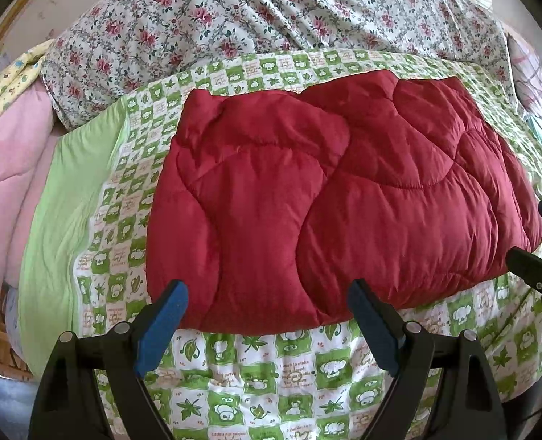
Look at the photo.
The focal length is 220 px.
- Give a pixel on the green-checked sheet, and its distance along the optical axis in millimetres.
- (278, 391), 187 mm
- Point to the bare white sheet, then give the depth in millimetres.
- The camera can't see the bare white sheet from here.
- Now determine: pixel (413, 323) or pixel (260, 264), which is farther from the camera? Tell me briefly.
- I'd go with pixel (260, 264).
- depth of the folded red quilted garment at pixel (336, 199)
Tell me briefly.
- Looks like 168 mm.
